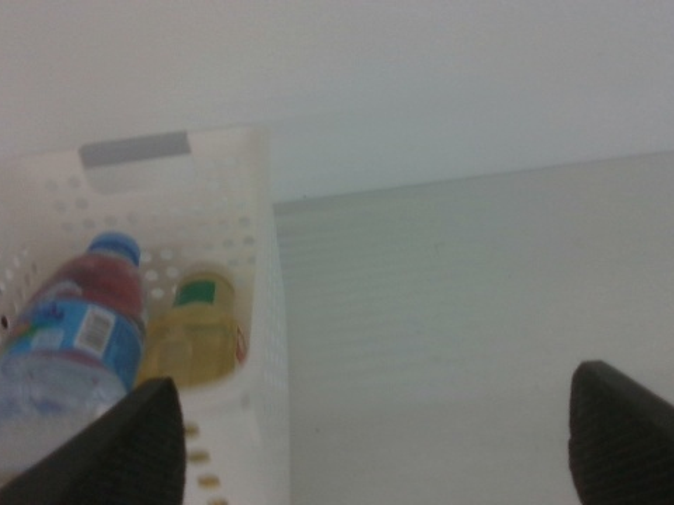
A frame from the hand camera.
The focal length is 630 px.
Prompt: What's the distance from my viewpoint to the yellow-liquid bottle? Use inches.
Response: Looks like 15.4 in.

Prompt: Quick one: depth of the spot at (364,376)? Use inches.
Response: It's roughly 16.6 in from the lens.

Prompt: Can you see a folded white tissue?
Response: No.

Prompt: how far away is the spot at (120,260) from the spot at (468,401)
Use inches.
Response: My estimate is 9.3 in.

